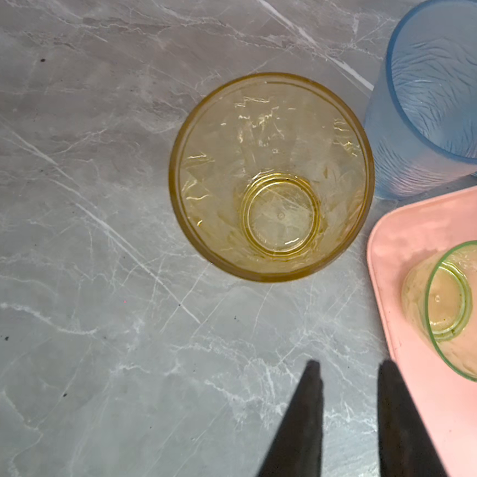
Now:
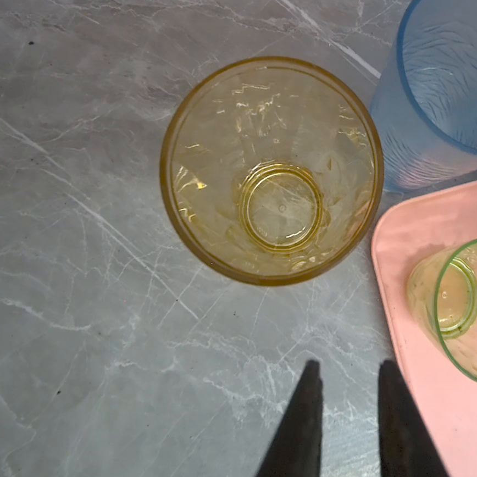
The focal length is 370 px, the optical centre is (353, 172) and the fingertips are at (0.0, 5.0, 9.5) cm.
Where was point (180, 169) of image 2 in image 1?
[188, 178]
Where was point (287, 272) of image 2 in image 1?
[286, 270]
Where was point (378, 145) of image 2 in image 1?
[370, 155]
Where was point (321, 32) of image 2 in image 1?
[318, 48]
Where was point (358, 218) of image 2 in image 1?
[351, 221]
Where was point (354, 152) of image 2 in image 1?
[348, 162]
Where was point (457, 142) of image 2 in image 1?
[446, 151]
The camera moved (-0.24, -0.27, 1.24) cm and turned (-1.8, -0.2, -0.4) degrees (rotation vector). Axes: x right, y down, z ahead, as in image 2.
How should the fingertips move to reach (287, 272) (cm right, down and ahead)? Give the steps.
Match in image 1: (286, 270)
Lens distortion: small
Without the rotation = (286, 270) rotated by (1.8, 0.2, 0.4) degrees = (287, 257)
Disparity in y = 257 − 272 = -15 px
Pixels from centre = 257 − 172 = 85 px
Depth = (focal length × move down − pixels from centre × move ahead) ÷ disparity = (370 × (-0.27) − 85 × 1.24) ÷ (-15) = (-99.9 − 105.4) ÷ (-15) = -205.3 ÷ (-15) = 13.7 cm
Right of the camera ≈ -2.4 cm
Down from the camera ≈ 3.5 cm
From the fingertips = (right, down, depth) − fingertips = (-2.4, 3.5, 13.7) − (0.0, 5.0, 9.5) = (-2.4, -1.5, 4.2) cm
Between the fingers? no
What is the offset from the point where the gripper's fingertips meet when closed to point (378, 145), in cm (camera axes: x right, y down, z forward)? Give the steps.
Match in image 1: (370, 155)
Lens distortion: small
Without the rotation = (370, 155) rotated by (1.8, 0.2, 0.4) degrees = (371, 143)
Disparity in x = 371 − 378 = -7 px, too small to triangulate
Estimated depth ≈ 14.8 cm
Right of the camera = (x − centre x) × depth ÷ focal length = (378 − 353) × 14.8 ÷ 370 = 1.0 cm
Down from the camera = (y − centre y) × depth ÷ focal length = (145 − 172) × 14.8 ÷ 370 = -1.1 cm
From the fingertips = (right, down, depth) − fingertips = (1.0, -1.1, 14.8) − (0.0, 5.0, 9.5) = (1.0, -6.1, 5.3) cm
Between the fingers? no
